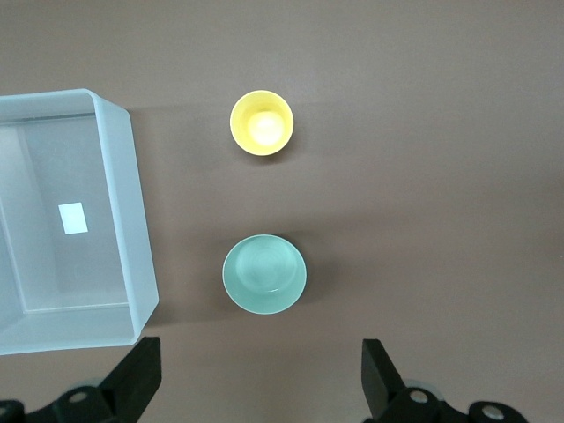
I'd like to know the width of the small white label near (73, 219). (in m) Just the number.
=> 0.033
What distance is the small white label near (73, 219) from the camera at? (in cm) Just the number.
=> 49.2
